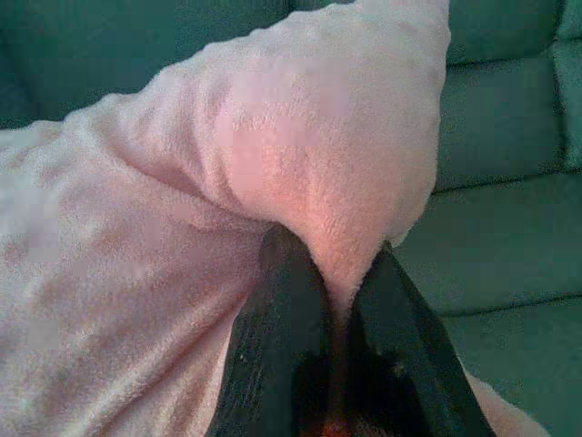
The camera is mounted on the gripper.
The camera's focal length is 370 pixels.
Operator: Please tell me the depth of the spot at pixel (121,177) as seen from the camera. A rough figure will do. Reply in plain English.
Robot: The spot at pixel (121,177) is at a depth of 0.11 m.
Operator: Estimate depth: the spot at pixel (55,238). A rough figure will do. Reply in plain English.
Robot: Seen from the camera, the spot at pixel (55,238) lies at a depth of 0.10 m.
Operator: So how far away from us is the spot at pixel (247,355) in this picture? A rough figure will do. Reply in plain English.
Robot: The distance from the camera to the spot at pixel (247,355) is 0.06 m.
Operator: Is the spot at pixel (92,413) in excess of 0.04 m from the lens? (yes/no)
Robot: yes
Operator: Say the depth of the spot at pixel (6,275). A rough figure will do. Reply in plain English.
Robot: The image puts the spot at pixel (6,275) at a depth of 0.09 m.
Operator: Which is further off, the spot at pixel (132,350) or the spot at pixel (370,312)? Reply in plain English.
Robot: Of the spot at pixel (132,350) and the spot at pixel (370,312), the one sitting further away is the spot at pixel (132,350).
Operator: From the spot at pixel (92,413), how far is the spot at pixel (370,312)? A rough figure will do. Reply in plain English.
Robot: The real-world distance between the spot at pixel (92,413) and the spot at pixel (370,312) is approximately 0.06 m.
